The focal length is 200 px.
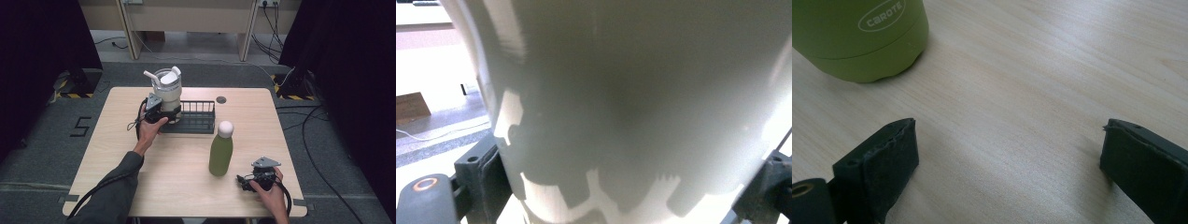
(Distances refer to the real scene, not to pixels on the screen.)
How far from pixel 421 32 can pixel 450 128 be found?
27.48 inches

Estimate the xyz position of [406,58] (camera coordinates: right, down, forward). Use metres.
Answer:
(-1.035, -0.298, 1.112)

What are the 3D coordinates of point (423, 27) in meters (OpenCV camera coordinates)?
(-0.932, -0.463, 1.099)

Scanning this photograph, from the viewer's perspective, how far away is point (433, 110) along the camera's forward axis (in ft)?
5.56

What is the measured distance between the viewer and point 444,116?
163.3cm

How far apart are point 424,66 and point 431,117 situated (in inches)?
23.89

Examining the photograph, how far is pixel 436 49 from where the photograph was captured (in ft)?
3.85

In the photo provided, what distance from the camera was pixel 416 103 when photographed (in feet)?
5.09

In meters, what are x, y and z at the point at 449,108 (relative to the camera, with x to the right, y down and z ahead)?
(-1.242, -0.030, 1.730)

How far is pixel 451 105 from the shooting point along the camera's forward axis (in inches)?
70.56

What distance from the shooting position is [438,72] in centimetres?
122.8

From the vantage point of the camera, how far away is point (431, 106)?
1.75 m

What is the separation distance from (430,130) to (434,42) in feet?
2.22

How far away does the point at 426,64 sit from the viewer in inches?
46.28

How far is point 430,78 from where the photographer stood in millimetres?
1223
